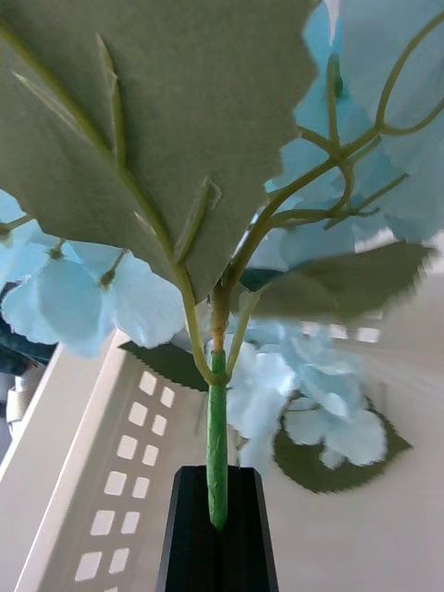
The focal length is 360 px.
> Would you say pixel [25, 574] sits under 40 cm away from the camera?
Yes.
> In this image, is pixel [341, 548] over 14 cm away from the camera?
Yes.
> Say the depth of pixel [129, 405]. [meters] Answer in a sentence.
From the lens, pixel [129, 405] is about 0.280 m away.
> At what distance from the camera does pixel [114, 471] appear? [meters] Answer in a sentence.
The range from the camera to pixel [114, 471] is 0.265 m.
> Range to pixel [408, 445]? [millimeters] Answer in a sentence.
Along the camera's viewing axis, pixel [408, 445] is 286 mm out.
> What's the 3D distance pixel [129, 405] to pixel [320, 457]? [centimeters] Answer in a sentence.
Measured in 3D, the distance from pixel [129, 405] to pixel [320, 457] is 15.7 cm.
